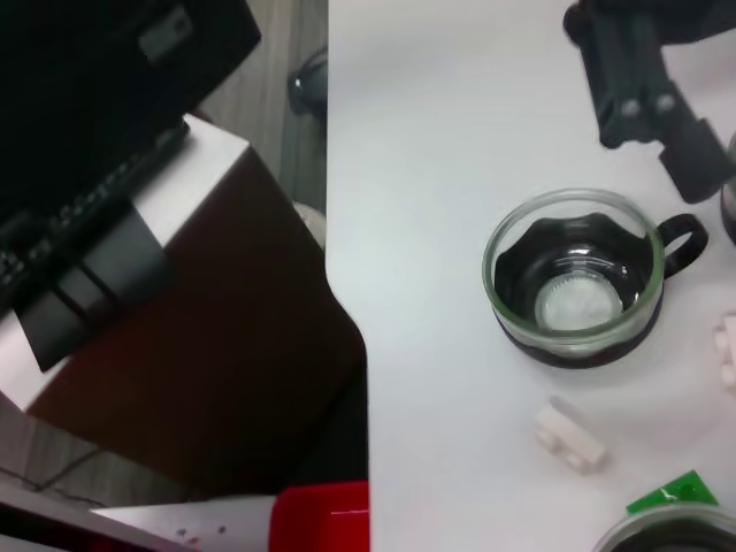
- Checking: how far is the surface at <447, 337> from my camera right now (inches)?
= 14
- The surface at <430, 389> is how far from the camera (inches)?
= 14
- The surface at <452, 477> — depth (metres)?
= 0.32
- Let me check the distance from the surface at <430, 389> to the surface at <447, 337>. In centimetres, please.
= 3
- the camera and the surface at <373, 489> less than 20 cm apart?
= nope
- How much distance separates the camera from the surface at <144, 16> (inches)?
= 24
